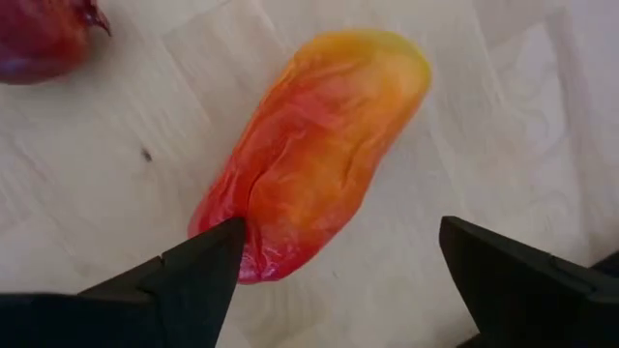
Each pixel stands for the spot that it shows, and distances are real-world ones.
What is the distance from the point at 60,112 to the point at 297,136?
0.354ft

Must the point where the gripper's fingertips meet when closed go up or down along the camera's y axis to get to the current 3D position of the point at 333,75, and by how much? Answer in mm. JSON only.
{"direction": "up", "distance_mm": 58}

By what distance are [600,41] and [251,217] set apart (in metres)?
0.220

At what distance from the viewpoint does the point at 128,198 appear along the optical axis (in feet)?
0.491

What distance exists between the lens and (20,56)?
0.348ft

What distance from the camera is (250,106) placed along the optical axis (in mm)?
152

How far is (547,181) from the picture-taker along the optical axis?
0.193 meters

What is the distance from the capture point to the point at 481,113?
0.575 ft

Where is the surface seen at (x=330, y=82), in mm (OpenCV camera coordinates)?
(8, -37, 123)

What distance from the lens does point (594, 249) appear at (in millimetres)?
212

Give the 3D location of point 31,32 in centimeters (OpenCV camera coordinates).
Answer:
(-9.4, -4.8, 10.5)

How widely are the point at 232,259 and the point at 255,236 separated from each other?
0.027m

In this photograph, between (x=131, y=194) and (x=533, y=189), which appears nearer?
(x=131, y=194)

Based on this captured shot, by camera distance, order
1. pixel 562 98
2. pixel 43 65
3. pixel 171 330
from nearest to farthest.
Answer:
pixel 171 330 < pixel 43 65 < pixel 562 98

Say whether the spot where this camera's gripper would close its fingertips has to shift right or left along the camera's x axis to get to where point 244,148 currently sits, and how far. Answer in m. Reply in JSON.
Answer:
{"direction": "left", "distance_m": 0.037}

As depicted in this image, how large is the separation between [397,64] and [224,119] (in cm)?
8.3

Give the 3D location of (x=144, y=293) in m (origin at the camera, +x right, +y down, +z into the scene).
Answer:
(-0.031, 0.022, 0.058)

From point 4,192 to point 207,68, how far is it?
107 millimetres

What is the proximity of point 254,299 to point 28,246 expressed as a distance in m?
0.111

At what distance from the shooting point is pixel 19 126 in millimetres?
135

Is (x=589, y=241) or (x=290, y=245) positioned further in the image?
(x=589, y=241)

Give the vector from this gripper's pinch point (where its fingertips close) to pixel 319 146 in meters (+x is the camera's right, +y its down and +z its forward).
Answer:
(-0.007, -0.030, 0.013)

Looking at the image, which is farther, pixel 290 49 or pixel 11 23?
pixel 290 49

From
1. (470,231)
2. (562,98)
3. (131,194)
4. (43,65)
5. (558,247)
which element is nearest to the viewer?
(470,231)

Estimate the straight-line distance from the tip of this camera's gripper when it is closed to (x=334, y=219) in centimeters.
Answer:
1.9

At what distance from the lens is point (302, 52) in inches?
5.16

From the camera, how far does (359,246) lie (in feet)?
0.583
